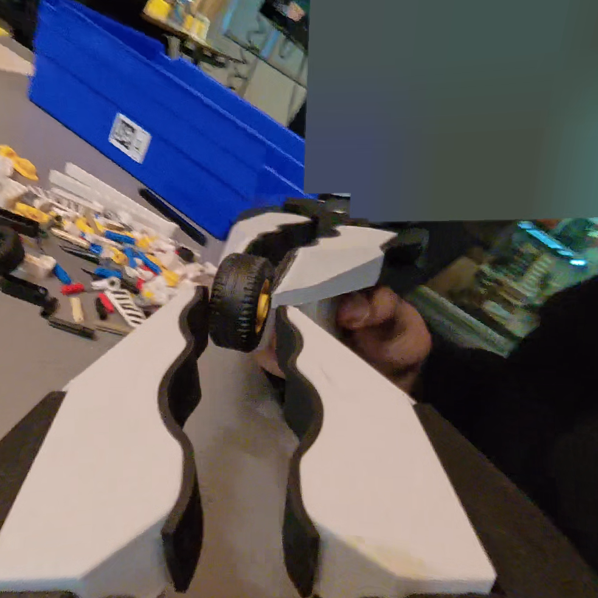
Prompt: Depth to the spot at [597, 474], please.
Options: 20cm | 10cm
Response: 20cm

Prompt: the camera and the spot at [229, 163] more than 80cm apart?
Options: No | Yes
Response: No

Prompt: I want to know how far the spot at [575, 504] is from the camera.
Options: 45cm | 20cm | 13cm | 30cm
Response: 20cm

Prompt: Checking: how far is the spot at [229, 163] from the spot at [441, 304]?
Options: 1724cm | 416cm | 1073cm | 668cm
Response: 416cm

